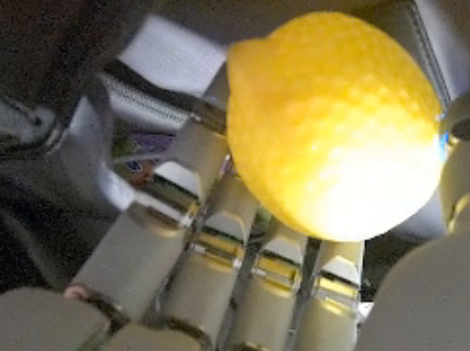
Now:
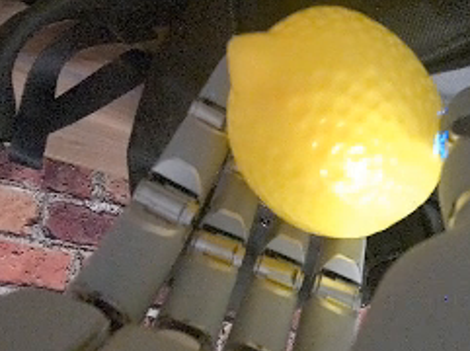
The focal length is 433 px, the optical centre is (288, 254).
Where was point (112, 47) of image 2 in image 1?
out of view
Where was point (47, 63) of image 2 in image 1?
out of view
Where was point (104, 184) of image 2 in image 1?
out of view
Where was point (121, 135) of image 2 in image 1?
out of view
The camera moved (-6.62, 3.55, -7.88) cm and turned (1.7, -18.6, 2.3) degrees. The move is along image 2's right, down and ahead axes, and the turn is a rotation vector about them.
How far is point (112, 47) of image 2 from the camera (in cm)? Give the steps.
Match in image 1: out of view, so can't triangulate
Depth by eye ≈ 37.7 cm
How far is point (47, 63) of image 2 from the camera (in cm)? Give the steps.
Match in image 1: out of view, so can't triangulate
Depth by eye ≈ 36.7 cm
